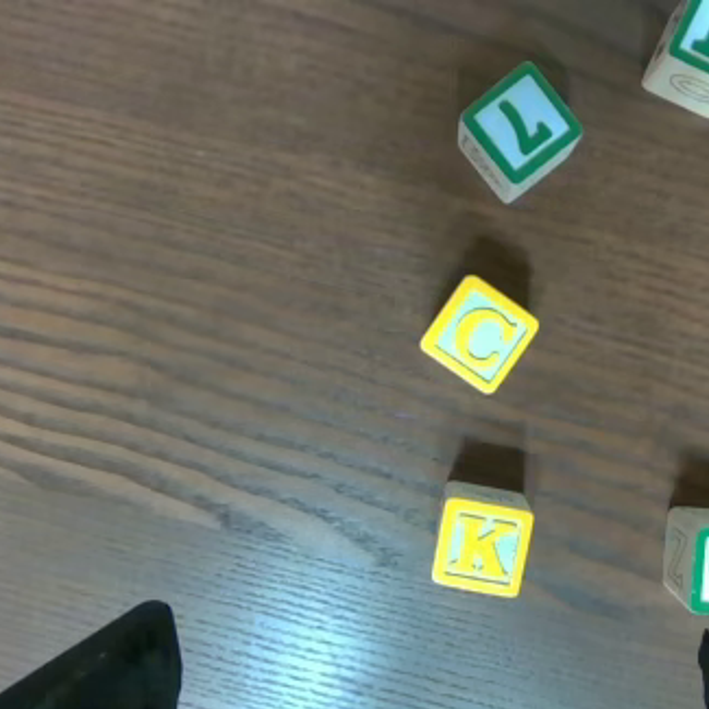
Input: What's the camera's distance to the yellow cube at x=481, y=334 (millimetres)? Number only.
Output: 233
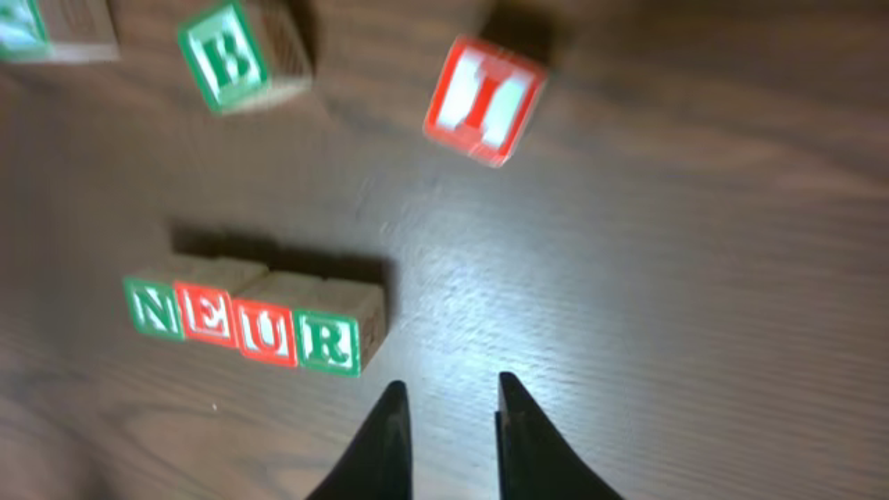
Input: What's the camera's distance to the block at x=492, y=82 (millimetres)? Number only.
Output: 137
